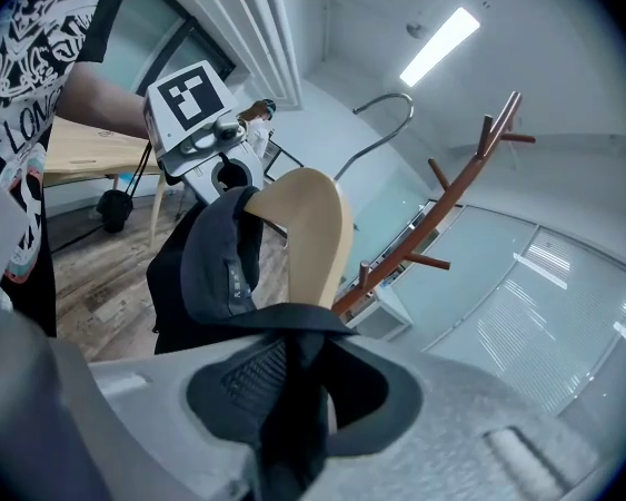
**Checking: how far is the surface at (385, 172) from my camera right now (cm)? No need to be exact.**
Looks like 269 centimetres.

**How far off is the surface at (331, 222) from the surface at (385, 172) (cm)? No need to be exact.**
I get 317 centimetres.

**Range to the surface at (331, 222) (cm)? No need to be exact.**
That's 11 centimetres.

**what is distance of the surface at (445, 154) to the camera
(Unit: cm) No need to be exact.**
249 centimetres or so.

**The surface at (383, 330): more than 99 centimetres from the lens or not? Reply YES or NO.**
YES

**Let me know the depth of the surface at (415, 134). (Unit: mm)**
Looks like 2415 millimetres.

